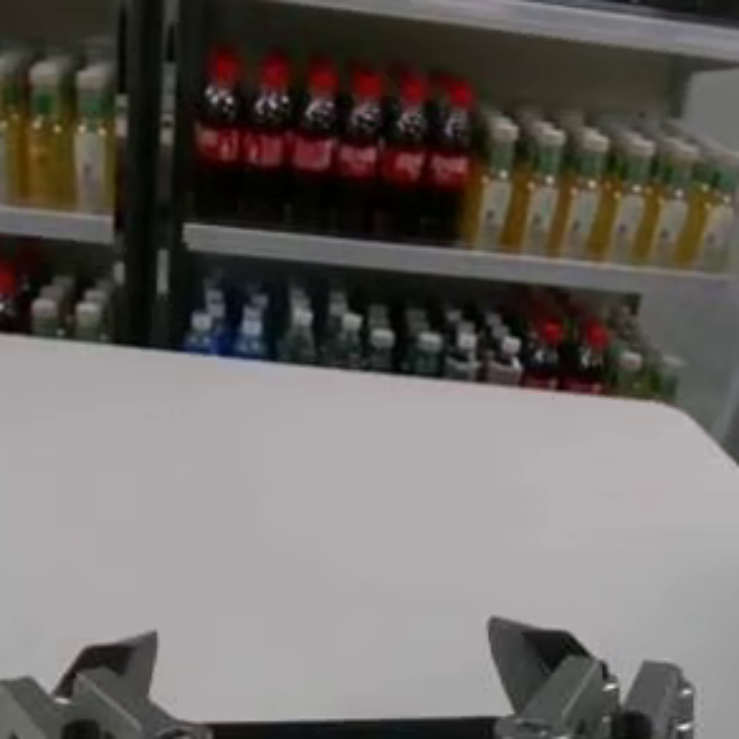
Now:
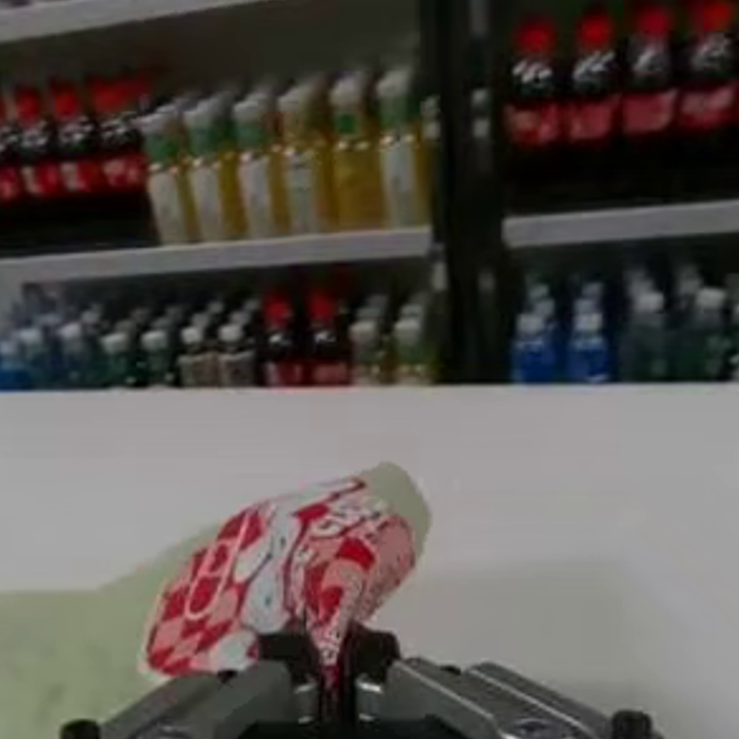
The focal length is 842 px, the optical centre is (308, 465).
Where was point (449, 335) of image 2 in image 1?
[126, 324]
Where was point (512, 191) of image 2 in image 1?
[193, 199]
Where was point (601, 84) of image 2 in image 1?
[276, 120]
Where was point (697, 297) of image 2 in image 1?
[342, 319]
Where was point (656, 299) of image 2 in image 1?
[310, 316]
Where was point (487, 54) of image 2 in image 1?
[180, 71]
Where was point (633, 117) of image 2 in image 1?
[301, 154]
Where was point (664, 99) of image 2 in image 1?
[326, 145]
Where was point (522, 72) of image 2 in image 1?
[212, 94]
